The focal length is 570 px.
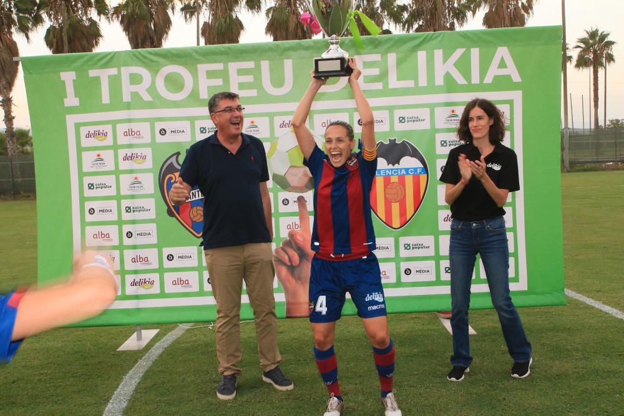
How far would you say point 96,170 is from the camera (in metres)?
5.37

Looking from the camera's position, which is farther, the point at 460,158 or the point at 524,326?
the point at 524,326

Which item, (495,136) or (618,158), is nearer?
(495,136)

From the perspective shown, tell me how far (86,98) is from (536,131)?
422cm

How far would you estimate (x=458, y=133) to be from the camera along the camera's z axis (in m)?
4.43

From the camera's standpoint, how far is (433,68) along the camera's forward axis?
5207mm

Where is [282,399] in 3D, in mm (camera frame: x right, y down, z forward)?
(-214, 1411, 4164)

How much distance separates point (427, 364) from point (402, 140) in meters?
2.02

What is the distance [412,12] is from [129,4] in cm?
1423

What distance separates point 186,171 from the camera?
4316 mm

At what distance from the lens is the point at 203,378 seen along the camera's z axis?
4648 mm

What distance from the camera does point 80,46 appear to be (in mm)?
25266

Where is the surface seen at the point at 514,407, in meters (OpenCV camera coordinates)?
(1.36, 1.34, 3.81)

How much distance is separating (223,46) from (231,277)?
2.15m

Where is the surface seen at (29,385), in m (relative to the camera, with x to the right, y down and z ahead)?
(-2.30, 1.45, 4.60)

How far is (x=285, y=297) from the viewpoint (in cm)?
542

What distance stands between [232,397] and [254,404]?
206 mm

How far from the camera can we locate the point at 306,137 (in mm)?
3902

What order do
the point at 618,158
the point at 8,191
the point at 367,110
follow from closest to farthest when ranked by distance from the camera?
the point at 367,110 → the point at 8,191 → the point at 618,158

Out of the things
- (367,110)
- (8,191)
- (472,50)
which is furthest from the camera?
(8,191)

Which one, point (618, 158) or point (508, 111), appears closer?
point (508, 111)

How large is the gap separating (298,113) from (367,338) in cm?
258

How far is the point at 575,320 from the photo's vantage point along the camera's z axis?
564 centimetres
